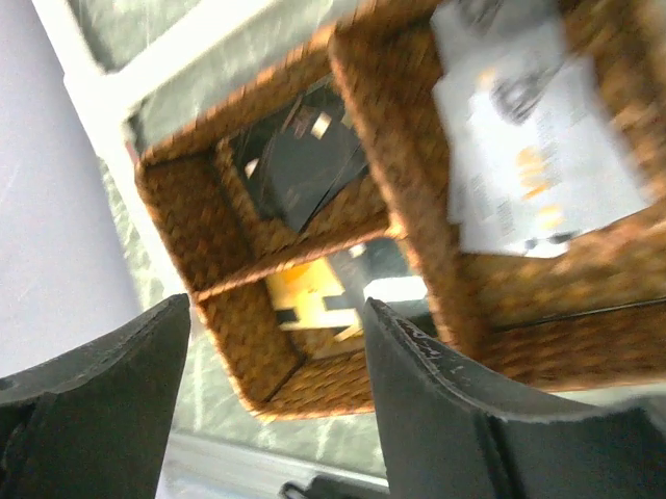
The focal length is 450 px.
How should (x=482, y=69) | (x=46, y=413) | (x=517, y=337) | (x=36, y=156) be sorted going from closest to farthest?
(x=46, y=413), (x=482, y=69), (x=517, y=337), (x=36, y=156)

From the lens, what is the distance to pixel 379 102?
0.790 ft

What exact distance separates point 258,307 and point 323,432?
130 mm

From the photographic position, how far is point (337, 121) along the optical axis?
288mm

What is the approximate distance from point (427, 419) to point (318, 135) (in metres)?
0.240

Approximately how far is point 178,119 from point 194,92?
0.027 meters

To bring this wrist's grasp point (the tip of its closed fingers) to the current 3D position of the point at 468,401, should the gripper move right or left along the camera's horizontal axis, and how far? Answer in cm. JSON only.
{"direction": "right", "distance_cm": 3.9}

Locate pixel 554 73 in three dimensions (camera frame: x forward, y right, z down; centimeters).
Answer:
(23.5, 11.0, -8.9)

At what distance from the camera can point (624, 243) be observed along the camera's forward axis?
247 mm

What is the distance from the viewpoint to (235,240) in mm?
345

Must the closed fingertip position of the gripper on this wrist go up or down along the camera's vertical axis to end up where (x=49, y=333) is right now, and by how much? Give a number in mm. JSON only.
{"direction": "down", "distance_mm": 55}

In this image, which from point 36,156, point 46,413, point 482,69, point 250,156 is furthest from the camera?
point 36,156

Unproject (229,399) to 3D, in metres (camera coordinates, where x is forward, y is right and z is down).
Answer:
(0.422, -0.100, 0.144)

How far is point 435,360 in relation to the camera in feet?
0.305

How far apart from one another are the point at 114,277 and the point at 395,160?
1.093 ft

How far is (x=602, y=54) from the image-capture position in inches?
8.93

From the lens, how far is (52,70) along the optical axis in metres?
0.386

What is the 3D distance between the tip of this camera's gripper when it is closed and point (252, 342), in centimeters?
18.7

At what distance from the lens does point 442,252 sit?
0.836 ft

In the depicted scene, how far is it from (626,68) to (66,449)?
10.58 inches

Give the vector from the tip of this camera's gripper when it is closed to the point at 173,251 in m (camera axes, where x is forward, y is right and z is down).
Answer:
(0.137, -0.085, -0.017)

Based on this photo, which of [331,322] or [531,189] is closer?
[531,189]

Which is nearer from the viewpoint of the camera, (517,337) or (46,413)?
(46,413)

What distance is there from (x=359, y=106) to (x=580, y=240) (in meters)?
0.143

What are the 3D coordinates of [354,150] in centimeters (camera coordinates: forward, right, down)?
(29.1, 1.3, -6.4)

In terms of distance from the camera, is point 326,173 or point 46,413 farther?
point 326,173

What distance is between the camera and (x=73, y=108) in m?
0.402
